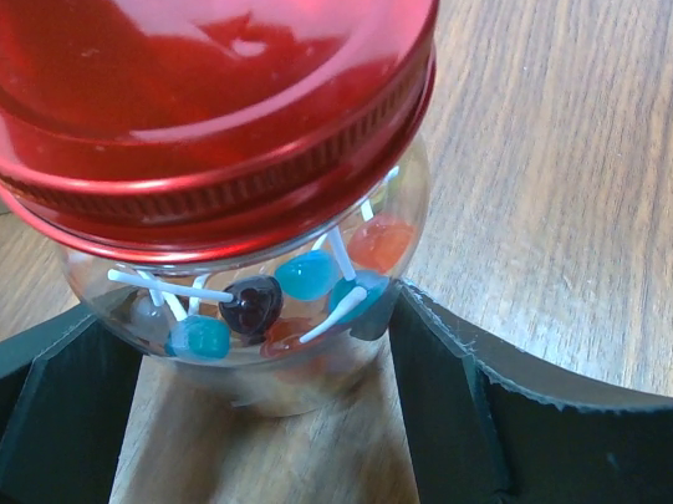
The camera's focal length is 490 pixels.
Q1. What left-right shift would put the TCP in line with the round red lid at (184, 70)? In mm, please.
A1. left by 4 mm

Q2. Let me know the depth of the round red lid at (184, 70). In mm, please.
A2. 53 mm

